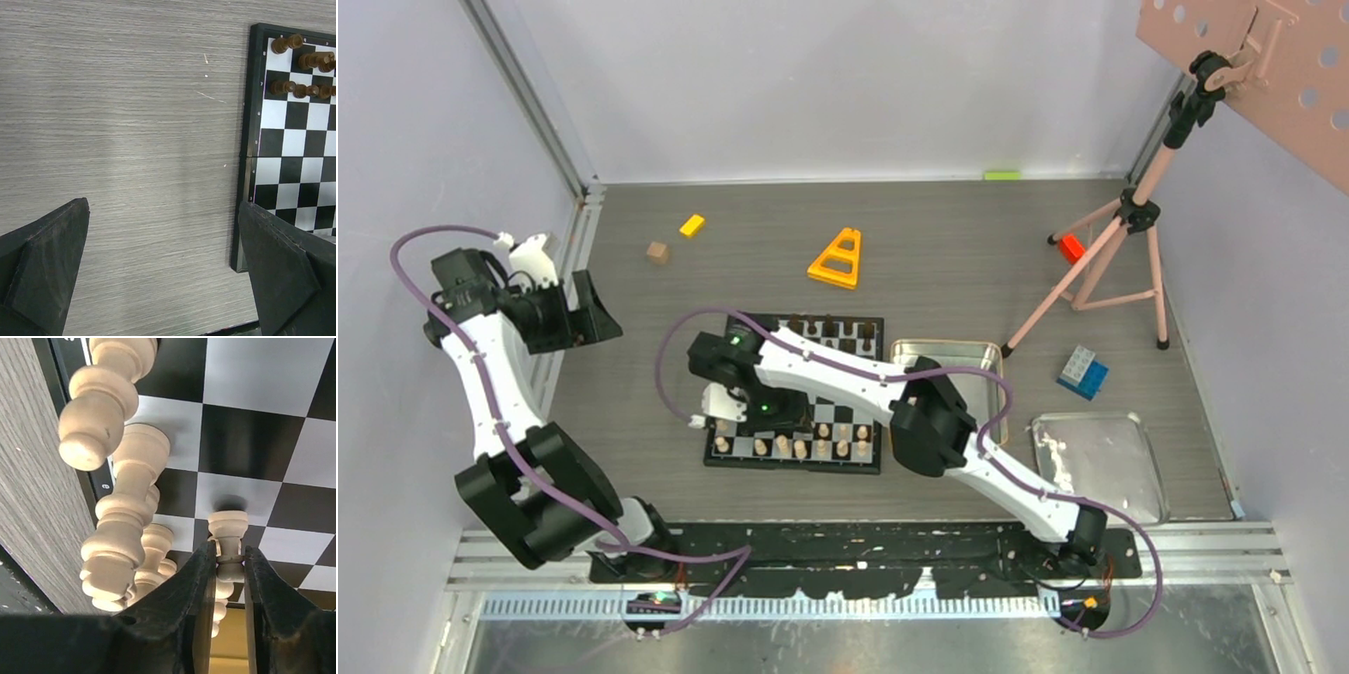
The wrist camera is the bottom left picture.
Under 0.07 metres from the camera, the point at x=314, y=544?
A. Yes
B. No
B. No

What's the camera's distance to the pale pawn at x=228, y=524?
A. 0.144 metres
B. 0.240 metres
A. 0.144 metres

